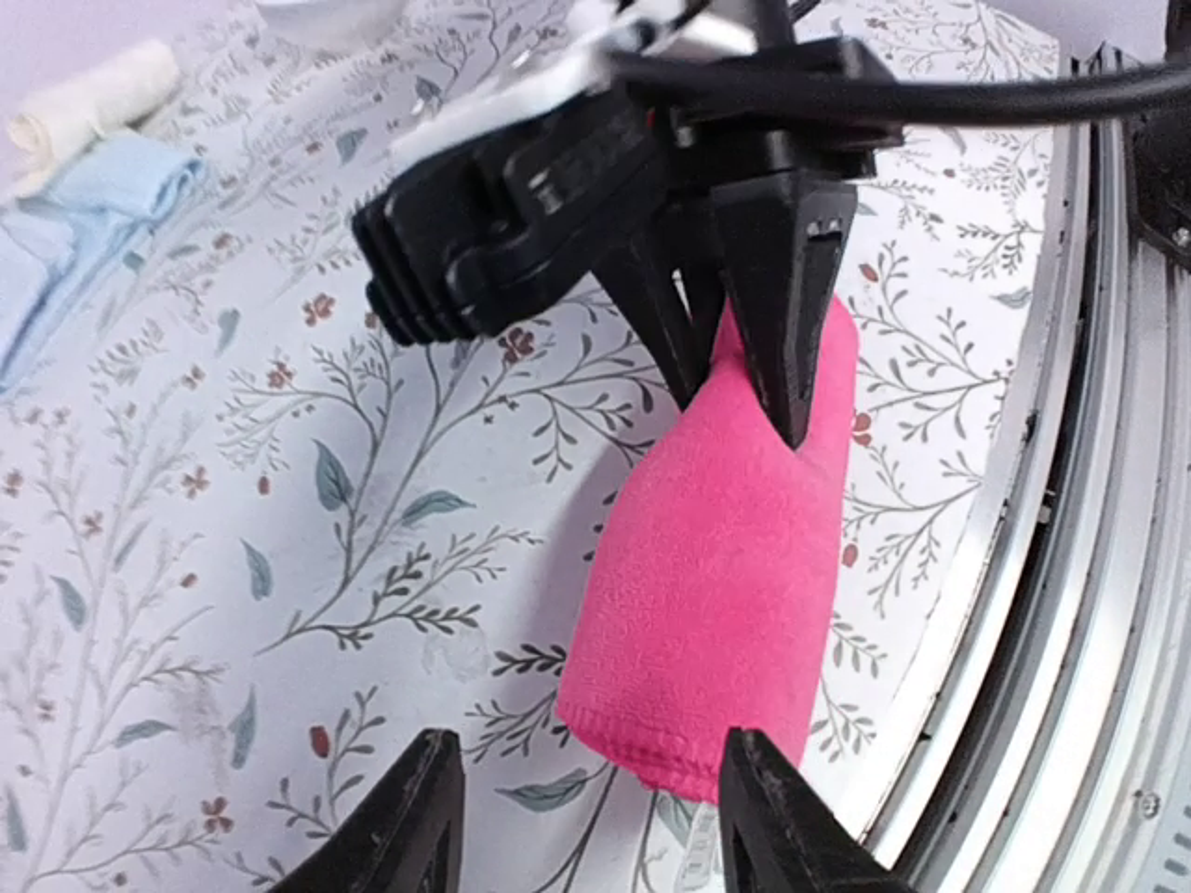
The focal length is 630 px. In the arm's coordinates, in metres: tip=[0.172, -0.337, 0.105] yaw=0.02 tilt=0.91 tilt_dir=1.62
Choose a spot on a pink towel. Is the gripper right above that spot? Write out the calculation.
Pink towel: pixel (700, 637)
Where the gripper would land: (598, 752)
Offset right in the picture: about 0.023 m
Offset up in the picture: about 0.025 m
Picture right, in the arm's axes = (cos(yaw), sin(yaw)) = (cos(0.02), sin(0.02)) = (1.000, 0.020)
Picture up, in the arm's axes = (-sin(yaw), cos(yaw)) = (-0.020, 1.000)
Move = offset right * picture right + offset up * picture up = 0.023 * (1.000, 0.020) + 0.025 * (-0.020, 1.000) = (0.022, 0.025) m
New position = tip + move = (0.172, -0.337) + (0.022, 0.025) = (0.194, -0.312) m
Distance to move = sqrt(0.022^2 + 0.025^2) = 0.033 m
Lined up (within 0.02 m)? 0.033 >= 0.02, so no
